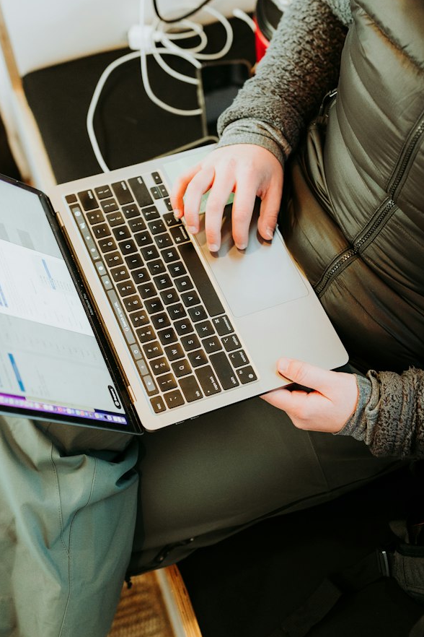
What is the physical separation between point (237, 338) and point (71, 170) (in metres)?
0.47

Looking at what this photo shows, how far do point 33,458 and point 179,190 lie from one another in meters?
0.36

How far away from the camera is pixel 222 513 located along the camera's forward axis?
0.85 meters

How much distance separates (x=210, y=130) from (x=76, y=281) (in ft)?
1.45

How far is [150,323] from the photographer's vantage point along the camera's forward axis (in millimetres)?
855

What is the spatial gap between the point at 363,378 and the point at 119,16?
0.84 m

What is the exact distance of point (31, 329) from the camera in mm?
723

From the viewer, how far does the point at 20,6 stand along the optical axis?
120cm

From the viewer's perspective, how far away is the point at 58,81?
1282 millimetres

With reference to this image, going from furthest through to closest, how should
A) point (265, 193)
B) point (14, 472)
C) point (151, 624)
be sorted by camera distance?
point (151, 624), point (265, 193), point (14, 472)

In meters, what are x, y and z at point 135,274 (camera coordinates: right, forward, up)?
(-0.09, 0.89, 0.05)

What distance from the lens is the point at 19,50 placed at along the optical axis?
1.28m

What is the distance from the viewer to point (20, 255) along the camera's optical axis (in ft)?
2.60

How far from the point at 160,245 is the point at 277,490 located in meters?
0.33

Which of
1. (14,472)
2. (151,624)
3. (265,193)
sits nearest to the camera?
(14,472)

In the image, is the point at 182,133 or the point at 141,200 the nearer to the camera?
the point at 141,200

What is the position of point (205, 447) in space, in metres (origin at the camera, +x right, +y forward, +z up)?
(-0.01, 0.86, -0.15)

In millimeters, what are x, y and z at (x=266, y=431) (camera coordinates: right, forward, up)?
(66, 867, -135)

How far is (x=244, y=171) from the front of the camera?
870 millimetres

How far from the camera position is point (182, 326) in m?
0.85

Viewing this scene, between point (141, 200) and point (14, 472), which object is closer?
point (14, 472)

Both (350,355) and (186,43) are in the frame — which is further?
(186,43)

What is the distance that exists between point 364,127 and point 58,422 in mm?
457
